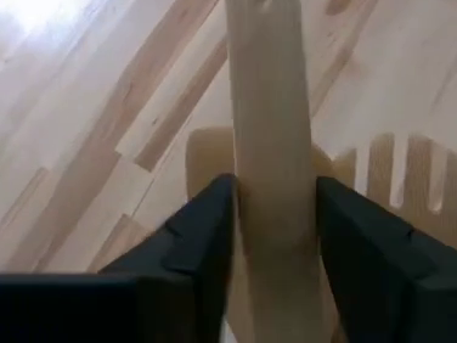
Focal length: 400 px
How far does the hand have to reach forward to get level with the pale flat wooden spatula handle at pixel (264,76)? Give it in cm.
0.5 centimetres
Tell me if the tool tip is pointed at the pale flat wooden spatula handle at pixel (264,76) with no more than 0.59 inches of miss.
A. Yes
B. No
B.
